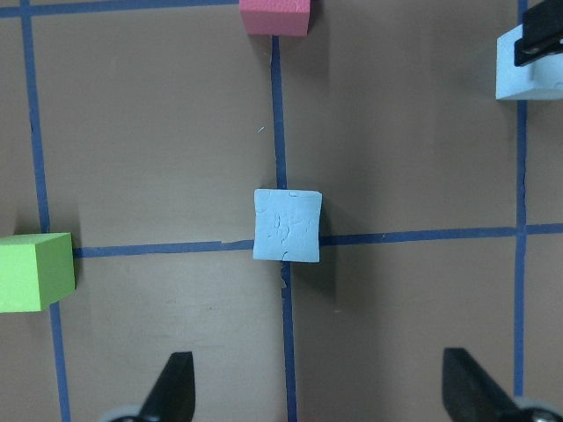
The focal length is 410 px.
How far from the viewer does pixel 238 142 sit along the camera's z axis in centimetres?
40.0

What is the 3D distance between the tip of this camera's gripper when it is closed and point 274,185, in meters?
0.260

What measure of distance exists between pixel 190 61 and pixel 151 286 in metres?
0.225

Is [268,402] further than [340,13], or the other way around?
[268,402]

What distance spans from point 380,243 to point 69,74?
346 mm

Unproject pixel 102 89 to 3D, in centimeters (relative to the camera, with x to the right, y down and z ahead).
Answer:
(-17.5, -12.0, 39.4)

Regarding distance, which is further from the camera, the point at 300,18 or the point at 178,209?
the point at 178,209

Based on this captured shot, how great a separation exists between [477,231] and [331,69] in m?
0.217

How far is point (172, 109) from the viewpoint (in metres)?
0.397

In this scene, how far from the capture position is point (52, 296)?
372 millimetres

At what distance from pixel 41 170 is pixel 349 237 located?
1.025ft

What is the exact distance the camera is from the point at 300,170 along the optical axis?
1.323ft

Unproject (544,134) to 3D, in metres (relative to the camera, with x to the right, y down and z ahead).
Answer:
(0.257, -0.077, 0.401)

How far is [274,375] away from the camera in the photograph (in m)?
0.424

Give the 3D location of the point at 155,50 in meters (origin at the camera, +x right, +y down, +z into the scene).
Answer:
(-0.123, -0.156, 0.391)

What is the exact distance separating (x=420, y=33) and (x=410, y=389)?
0.358 metres

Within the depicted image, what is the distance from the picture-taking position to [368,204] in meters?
0.407

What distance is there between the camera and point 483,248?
0.412 m

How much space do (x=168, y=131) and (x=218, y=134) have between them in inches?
1.93

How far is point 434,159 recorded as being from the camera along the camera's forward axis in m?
0.403

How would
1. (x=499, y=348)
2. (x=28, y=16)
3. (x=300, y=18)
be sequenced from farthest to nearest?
(x=499, y=348) → (x=28, y=16) → (x=300, y=18)

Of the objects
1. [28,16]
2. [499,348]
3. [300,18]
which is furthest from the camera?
[499,348]

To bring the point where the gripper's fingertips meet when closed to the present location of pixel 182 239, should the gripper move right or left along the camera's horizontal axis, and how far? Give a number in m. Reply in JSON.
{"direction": "left", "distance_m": 0.114}

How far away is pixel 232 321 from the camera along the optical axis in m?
0.418

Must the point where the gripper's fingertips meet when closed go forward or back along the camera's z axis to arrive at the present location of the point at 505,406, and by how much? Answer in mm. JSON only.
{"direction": "back", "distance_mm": 51}

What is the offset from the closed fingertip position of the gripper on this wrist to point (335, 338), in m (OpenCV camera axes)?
(0.041, 0.073, 0.260)

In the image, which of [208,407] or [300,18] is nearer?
[300,18]
